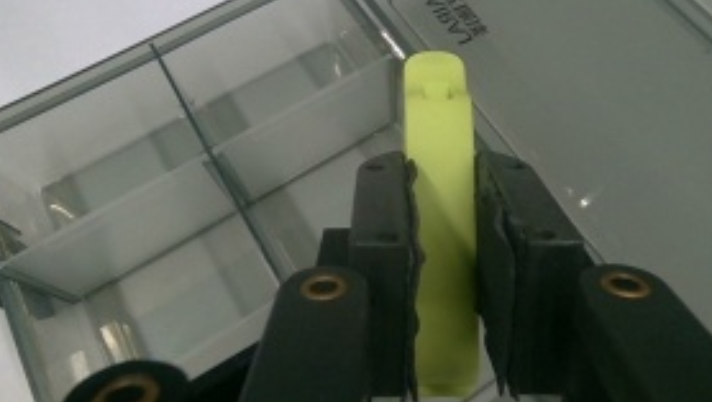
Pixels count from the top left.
I'd like the distance from the camera to the point at (528, 344). [cm] Digits only.
Answer: 7.5
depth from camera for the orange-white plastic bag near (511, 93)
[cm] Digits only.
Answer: Orange-white plastic bag not found.
What's the range from the camera to the point at (469, 11)? [cm] Digits only.
Answer: 21.3
